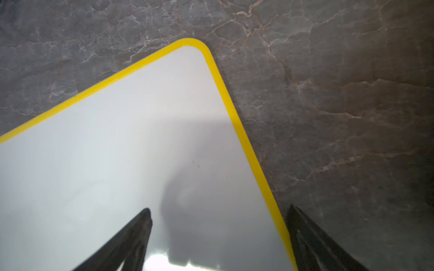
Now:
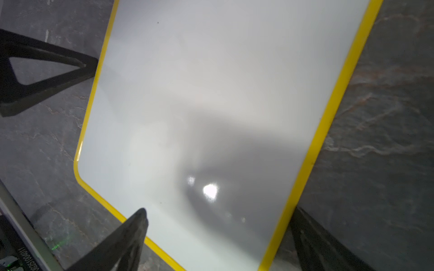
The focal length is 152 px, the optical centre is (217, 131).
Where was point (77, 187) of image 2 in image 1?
out of view
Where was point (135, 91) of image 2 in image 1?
out of view
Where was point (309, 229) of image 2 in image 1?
on the gripper
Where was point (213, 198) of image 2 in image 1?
out of view
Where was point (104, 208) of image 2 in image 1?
out of view
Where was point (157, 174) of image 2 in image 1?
out of view
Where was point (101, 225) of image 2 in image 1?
out of view
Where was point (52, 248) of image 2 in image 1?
out of view
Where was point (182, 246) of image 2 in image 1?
out of view
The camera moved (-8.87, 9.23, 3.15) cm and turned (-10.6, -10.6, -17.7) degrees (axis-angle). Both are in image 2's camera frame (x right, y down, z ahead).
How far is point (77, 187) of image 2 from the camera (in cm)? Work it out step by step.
Match in image 1: out of view, so can't triangulate
Depth by eye ≈ 17.2 cm
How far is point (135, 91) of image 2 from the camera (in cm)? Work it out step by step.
Match in image 1: out of view, so can't triangulate
Depth by eye ≈ 14.2 cm
